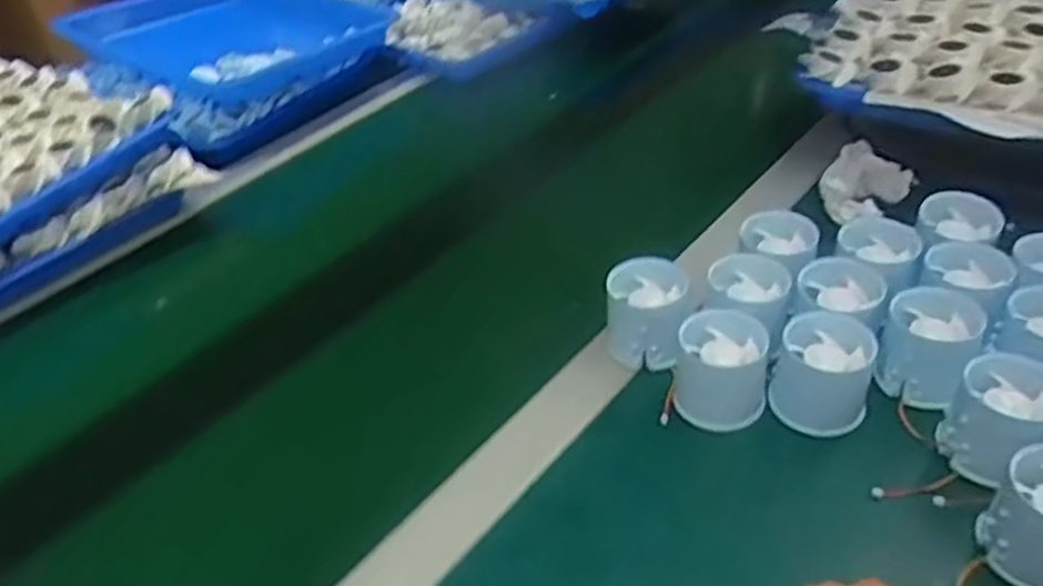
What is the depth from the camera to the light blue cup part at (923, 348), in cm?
50.0
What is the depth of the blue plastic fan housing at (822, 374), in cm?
49.4
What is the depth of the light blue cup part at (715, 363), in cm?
50.5
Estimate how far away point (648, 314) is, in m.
0.521
